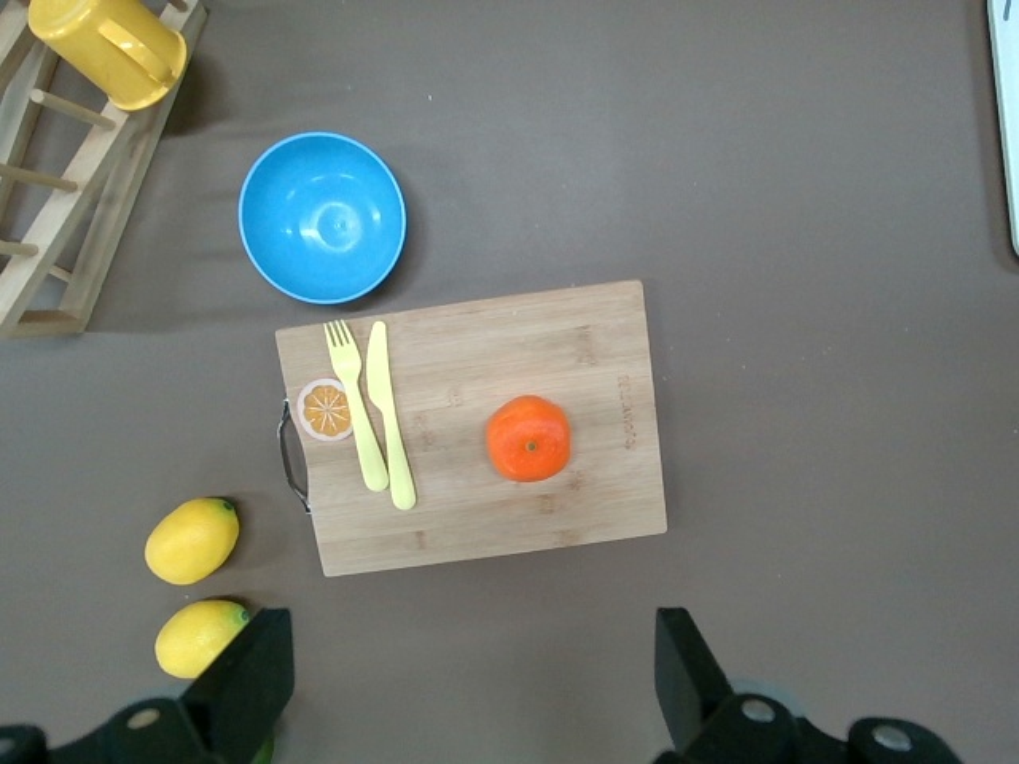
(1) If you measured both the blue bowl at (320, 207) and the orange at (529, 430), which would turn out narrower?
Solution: the orange
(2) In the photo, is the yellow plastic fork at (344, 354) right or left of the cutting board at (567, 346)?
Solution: left
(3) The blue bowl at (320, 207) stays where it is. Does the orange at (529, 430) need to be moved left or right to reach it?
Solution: left
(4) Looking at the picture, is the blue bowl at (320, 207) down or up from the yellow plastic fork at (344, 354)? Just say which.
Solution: up
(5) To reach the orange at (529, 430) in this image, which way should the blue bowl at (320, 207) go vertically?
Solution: down
